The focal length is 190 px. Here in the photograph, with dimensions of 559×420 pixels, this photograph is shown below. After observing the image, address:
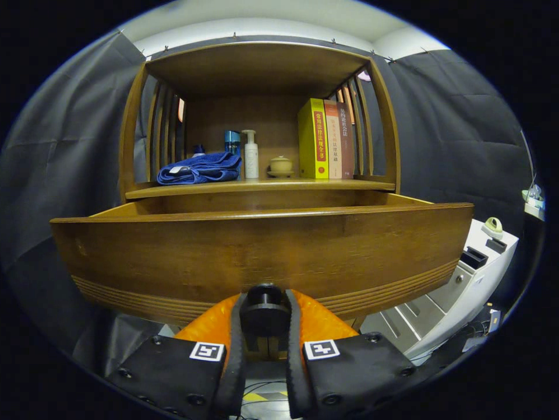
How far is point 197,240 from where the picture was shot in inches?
5.27

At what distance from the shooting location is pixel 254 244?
14.0 cm

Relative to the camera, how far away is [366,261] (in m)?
0.154

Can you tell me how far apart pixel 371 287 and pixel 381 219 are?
0.262 feet

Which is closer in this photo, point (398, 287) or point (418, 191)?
point (398, 287)

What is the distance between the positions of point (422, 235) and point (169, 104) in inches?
27.31

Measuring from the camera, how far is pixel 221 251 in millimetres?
137

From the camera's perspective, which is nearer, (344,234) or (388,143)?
(344,234)

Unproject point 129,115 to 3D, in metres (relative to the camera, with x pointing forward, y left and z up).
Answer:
(0.266, 0.318, 0.243)

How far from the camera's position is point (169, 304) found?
0.140 meters

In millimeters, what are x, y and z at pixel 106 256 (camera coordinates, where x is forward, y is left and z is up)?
(126, 173, -51)

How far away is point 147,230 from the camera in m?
0.128

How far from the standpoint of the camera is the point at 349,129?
51.0 cm

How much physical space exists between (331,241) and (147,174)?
17.88 inches

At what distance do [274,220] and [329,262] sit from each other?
0.203ft

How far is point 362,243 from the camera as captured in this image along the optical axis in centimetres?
14.9

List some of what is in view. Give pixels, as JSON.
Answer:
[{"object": "black drawer knob", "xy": [265, 305]}]

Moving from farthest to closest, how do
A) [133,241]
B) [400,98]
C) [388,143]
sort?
[400,98] → [388,143] → [133,241]
